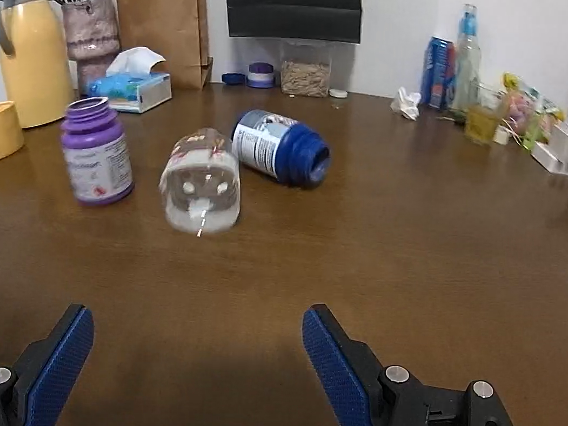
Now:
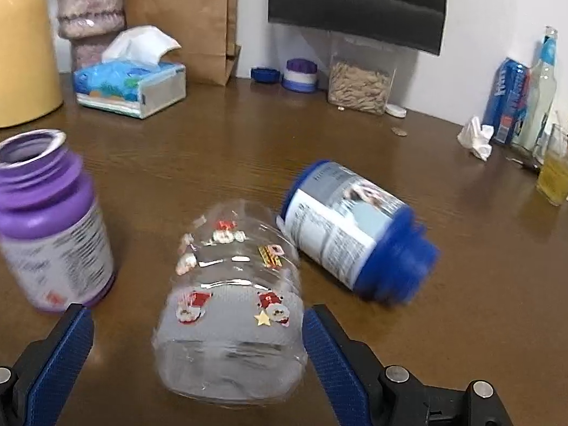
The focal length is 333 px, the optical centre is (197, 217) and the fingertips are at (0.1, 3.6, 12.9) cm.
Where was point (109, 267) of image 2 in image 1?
[130, 177]
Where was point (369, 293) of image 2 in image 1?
[288, 177]
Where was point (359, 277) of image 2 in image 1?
[276, 165]
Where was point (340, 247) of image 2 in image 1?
[263, 149]
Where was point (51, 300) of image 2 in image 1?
[97, 192]
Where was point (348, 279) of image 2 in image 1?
[271, 169]
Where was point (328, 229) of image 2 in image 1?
[255, 141]
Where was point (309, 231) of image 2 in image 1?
[246, 146]
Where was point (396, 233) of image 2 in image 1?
[295, 136]
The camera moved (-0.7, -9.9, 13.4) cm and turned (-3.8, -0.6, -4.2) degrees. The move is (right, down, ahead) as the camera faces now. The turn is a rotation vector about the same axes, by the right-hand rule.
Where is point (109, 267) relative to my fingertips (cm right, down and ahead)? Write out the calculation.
In image 1: (130, 177)
Lens distortion: small
Without the rotation = (130, 177) rotated by (3.8, 0.6, 4.2) degrees = (137, 150)
Shift in y = 150 - 267 = -117 px
Pixels from centre = 150 - 217 = -67 px
Depth = (focal length × move down - pixels from centre × move ahead) / shift = (333 × (-9.9) - (-67) × 13.4) / (-117) = (-3296.7 - (-897.8)) / (-117) = -2398.9 / (-117) = 20.5 cm
Right of the camera ≈ -5.6 cm
Down from the camera ≈ 3.1 cm
Offset = (right, down, depth) - fingertips = (-5.6, 3.1, 20.5) - (0.1, 3.6, 12.9) = (-5.7, -0.5, 7.6) cm
Between the fingers? no
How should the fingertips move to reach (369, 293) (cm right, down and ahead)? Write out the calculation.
In image 1: (288, 177)
Lens distortion: too large to triangulate
Depth ≈ 17.6 cm
Right of the camera ≈ 10.2 cm
Down from the camera ≈ 4.5 cm
Offset = (right, down, depth) - fingertips = (10.2, 4.5, 17.6) - (0.1, 3.6, 12.9) = (10.1, 0.9, 4.7) cm
Between the fingers? no
